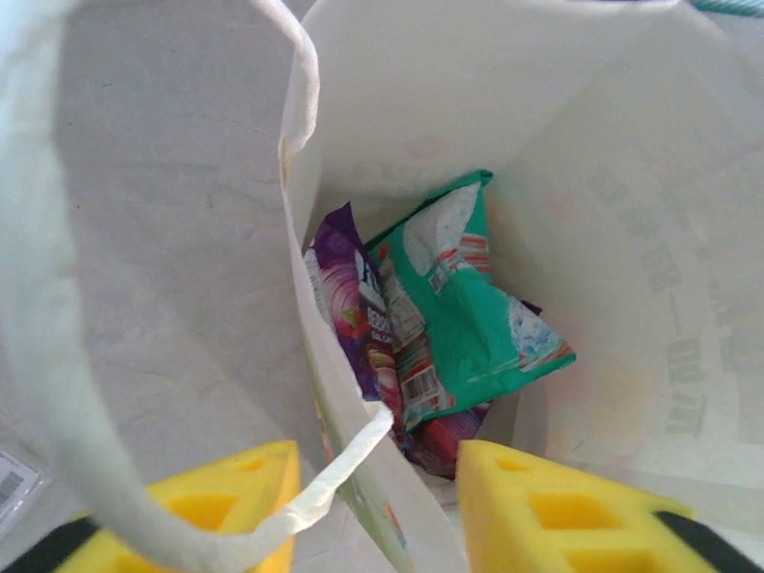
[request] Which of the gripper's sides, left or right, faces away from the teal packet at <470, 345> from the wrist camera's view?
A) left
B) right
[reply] A) left
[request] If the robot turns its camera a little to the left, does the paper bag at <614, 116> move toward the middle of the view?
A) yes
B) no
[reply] B) no
